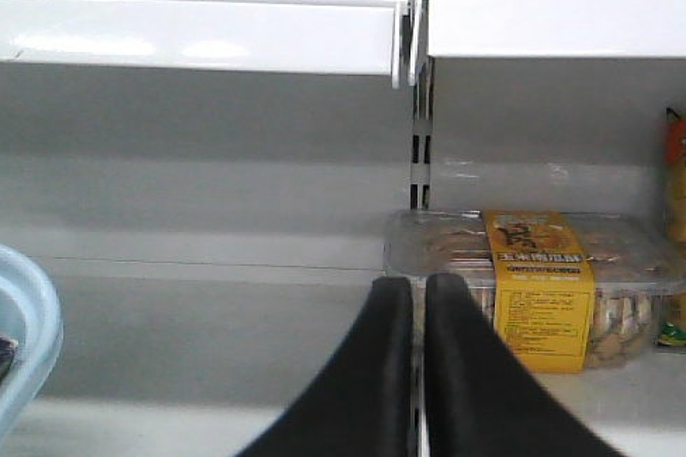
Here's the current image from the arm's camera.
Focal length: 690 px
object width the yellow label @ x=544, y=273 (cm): 7.2
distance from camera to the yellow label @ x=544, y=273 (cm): 52.3
